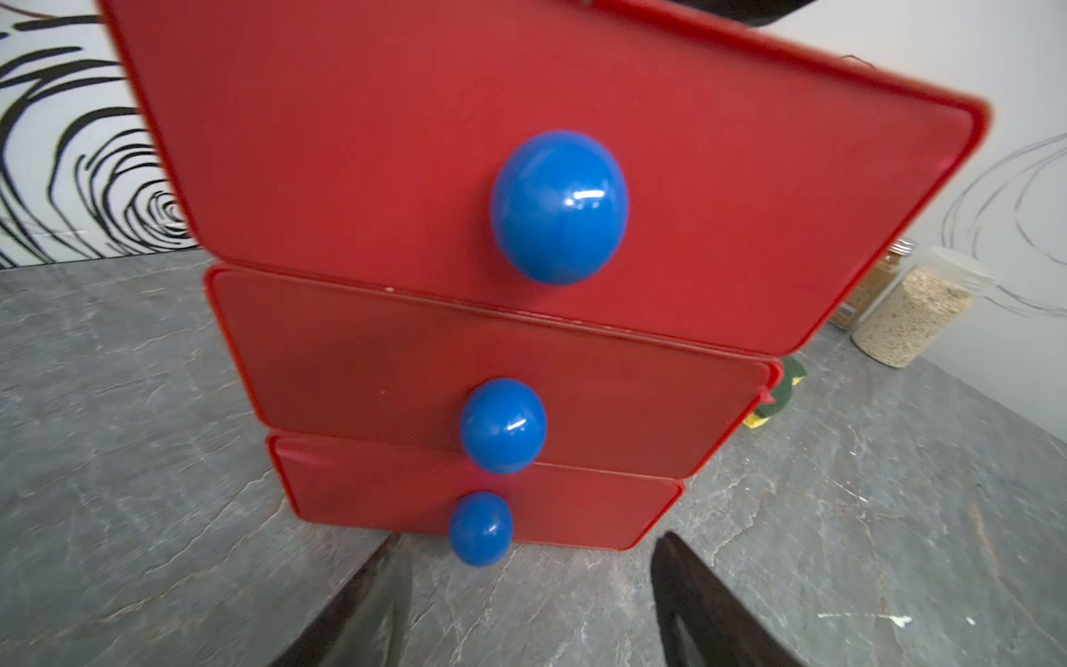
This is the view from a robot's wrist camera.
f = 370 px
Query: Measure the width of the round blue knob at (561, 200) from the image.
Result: ~3 centimetres
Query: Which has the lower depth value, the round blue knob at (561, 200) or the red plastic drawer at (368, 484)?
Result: The round blue knob
